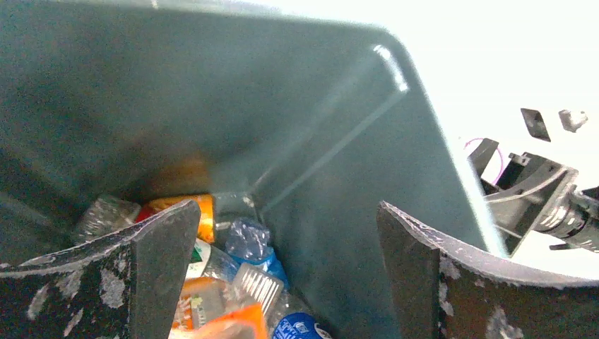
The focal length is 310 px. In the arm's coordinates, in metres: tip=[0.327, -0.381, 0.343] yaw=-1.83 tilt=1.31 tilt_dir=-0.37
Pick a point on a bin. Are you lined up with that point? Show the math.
Bin: at (265, 100)
Spot straight below the gripper: (218, 260)
Offset right in the image: about -0.001 m
Offset up in the image: about 0.097 m
Image right, in the arm's axes = (cos(yaw), sin(yaw)) = (cos(-1.83), sin(-1.83)) = (-0.256, -0.967)
Image up, in the arm's axes = (-sin(yaw), cos(yaw)) = (0.967, -0.256)
Move = offset right * image right + offset up * image up = -0.001 * (-0.256, -0.967) + 0.097 * (0.967, -0.256) = (0.094, -0.024) m
Goal = tip + move = (0.327, -0.381) + (0.094, -0.024) = (0.421, -0.405) m
Distance to move = sqrt(0.094^2 + (-0.024)^2) = 0.097 m
Lined up (within 0.02 m)? 0.097 >= 0.02, so no
